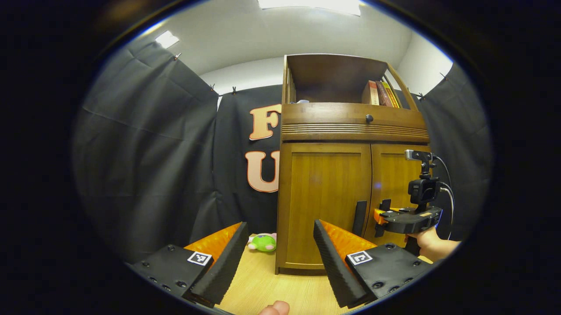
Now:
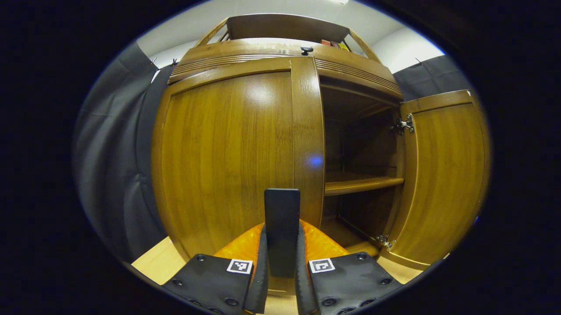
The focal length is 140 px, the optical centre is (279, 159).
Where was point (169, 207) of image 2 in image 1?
[288, 218]
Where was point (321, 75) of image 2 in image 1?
[377, 139]
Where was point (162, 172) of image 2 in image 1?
[287, 198]
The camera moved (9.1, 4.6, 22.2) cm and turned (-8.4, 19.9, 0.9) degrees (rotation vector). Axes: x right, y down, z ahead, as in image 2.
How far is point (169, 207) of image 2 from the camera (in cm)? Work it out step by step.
Match in image 1: (288, 218)
Lens distortion: too large to triangulate
Depth by eye ≈ 18.4 cm
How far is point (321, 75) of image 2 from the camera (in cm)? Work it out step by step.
Match in image 1: (377, 139)
Lens distortion: too large to triangulate
Depth by eye ≈ 21.5 cm
